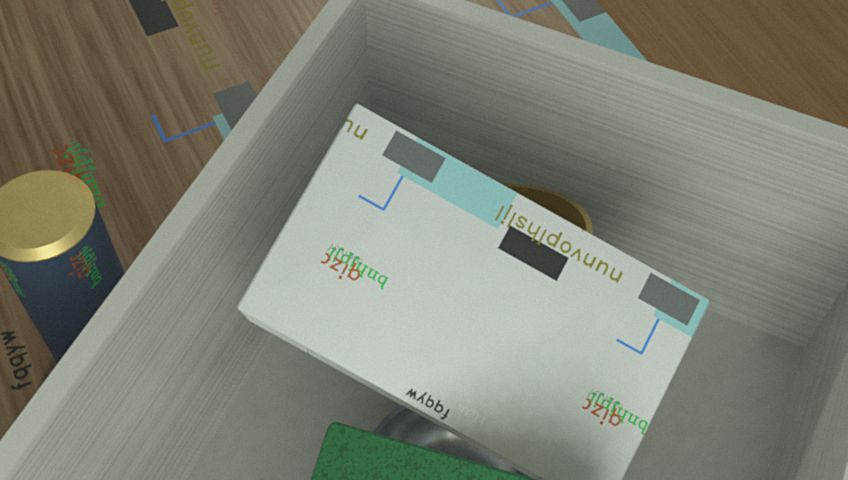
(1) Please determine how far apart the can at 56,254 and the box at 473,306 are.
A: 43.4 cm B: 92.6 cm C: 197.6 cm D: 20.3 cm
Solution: D
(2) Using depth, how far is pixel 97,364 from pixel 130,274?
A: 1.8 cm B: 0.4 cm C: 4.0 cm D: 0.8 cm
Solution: C
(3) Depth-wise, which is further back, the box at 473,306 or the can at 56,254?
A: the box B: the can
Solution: B
